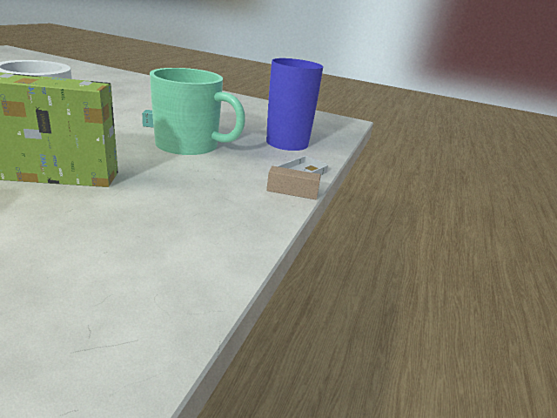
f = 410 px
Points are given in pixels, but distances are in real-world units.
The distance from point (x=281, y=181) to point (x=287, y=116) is 131 millimeters.
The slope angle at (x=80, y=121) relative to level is 90°.
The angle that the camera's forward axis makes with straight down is 62°.
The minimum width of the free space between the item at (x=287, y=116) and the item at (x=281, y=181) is 109 millimeters.
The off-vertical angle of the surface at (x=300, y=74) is 0°.
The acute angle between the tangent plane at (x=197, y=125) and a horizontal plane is 87°.
